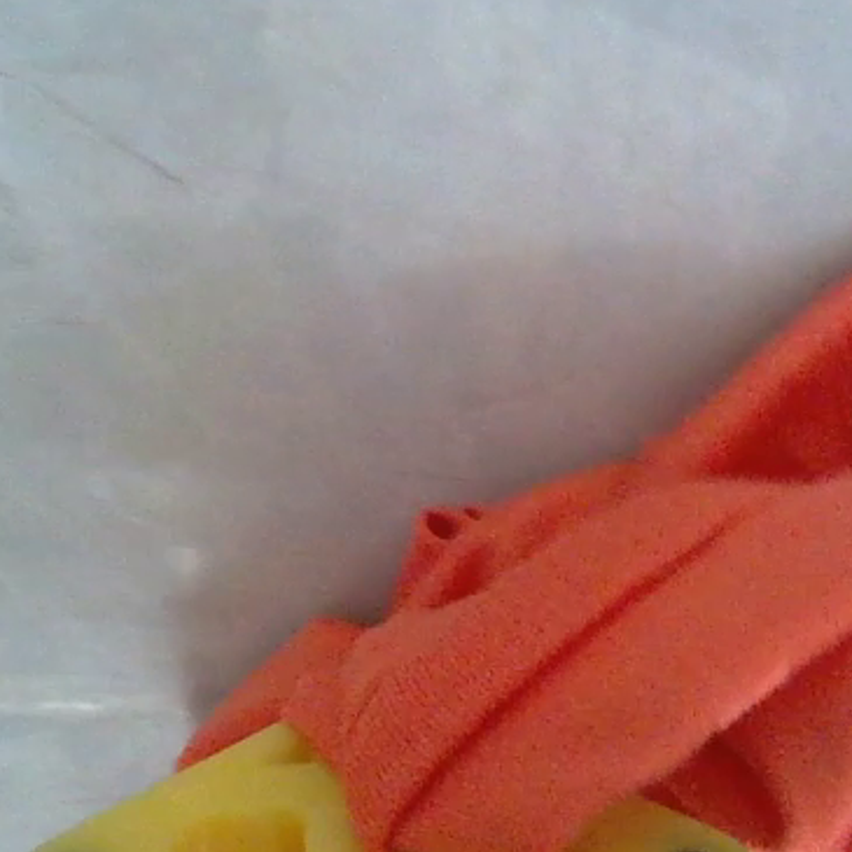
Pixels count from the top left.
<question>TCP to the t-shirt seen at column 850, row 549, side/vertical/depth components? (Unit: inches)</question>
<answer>right 1.7in, up 1.0in, back 0.0in</answer>
